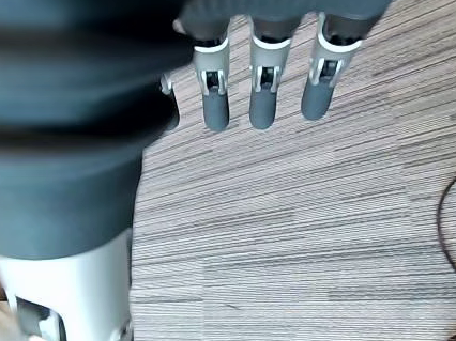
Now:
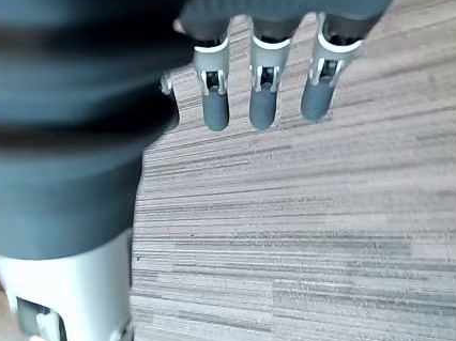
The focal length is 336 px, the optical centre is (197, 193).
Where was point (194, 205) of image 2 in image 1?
[142, 209]
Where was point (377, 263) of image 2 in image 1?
[270, 231]
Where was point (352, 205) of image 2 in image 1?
[251, 189]
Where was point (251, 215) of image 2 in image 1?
[183, 209]
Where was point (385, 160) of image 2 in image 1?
[271, 151]
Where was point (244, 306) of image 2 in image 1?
[182, 283]
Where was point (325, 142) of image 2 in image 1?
[231, 143]
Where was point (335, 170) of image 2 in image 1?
[238, 164]
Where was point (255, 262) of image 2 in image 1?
[188, 246]
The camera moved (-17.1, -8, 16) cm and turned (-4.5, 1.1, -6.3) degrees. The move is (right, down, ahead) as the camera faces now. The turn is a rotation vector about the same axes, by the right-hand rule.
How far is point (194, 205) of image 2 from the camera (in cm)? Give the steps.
Match in image 1: (142, 209)
Lens distortion: small
Without the rotation = (142, 209) rotated by (4.5, -1.1, 6.3) degrees = (135, 176)
Parallax in x = 135 - 194 = -59 px
Pixels from centre = 135 - 197 = -62 px
Depth = (focal length × move right - pixels from centre × move ahead) / parallax = (336 × (-17.1) - (-62) × 16) / (-59) = (-5745.6 - (-992)) / (-59) = -4753.6 / (-59) = 80.6 cm
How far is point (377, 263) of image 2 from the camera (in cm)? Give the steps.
Match in image 1: (270, 231)
Lens distortion: small
Without the rotation = (270, 231) rotated by (4.5, -1.1, 6.3) degrees = (260, 212)
Parallax in x = 260 - 377 = -117 px
Pixels from centre = 260 - 197 = 63 px
Depth = (focal length × move right - pixels from centre × move ahead) / parallax = (336 × (-17.1) - 63 × 16) / (-117) = (-5745.6 - 1008) / (-117) = -6753.6 / (-117) = 57.7 cm
